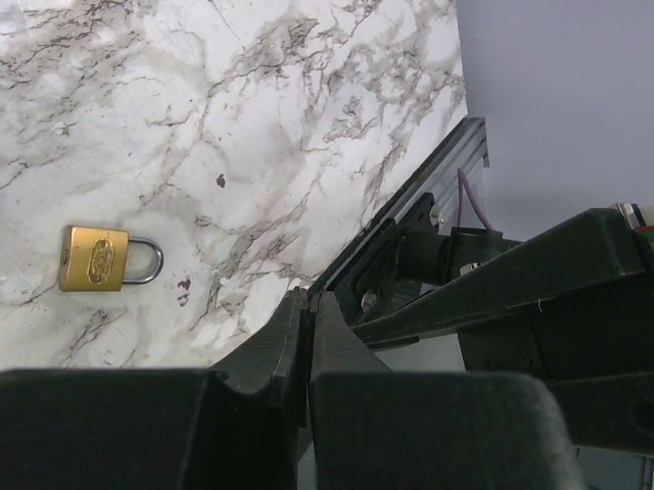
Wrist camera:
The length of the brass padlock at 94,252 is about 59 mm.
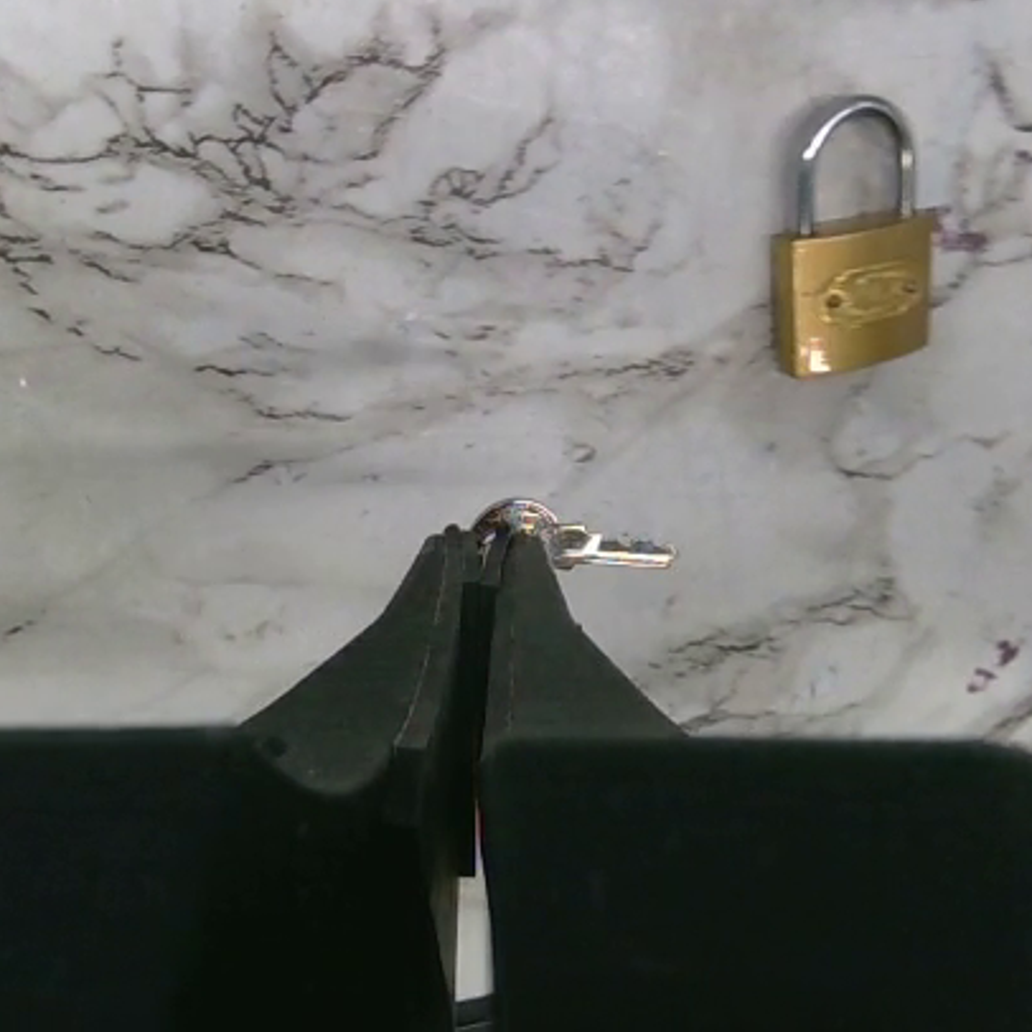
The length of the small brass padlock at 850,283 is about 58 mm.
